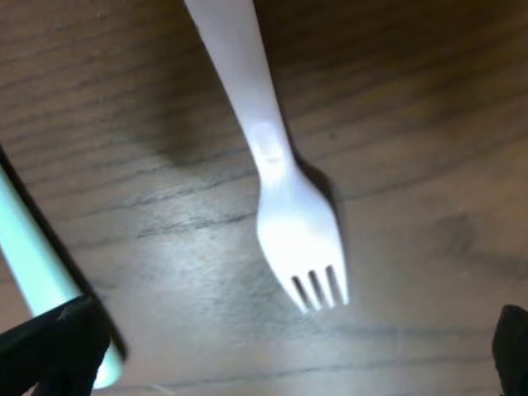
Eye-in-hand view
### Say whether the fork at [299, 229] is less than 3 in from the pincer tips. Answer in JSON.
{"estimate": true}

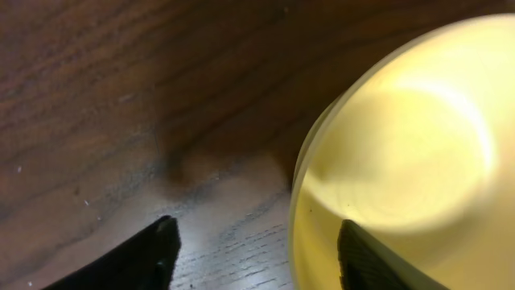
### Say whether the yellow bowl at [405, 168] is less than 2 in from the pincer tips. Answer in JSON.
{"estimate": false}

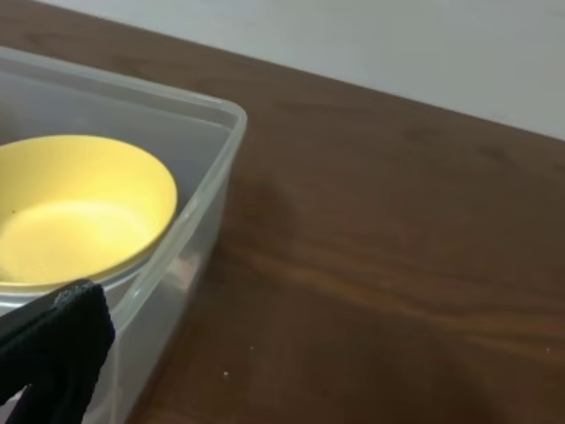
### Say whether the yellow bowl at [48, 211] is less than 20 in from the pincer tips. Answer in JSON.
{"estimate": true}

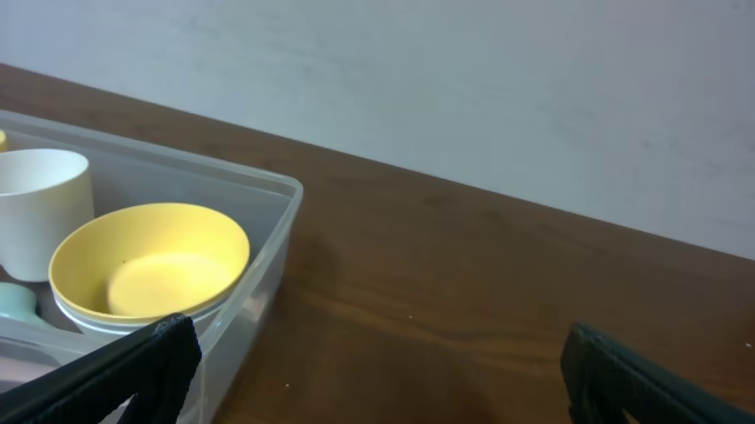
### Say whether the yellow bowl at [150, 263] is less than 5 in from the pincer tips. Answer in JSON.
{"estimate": false}

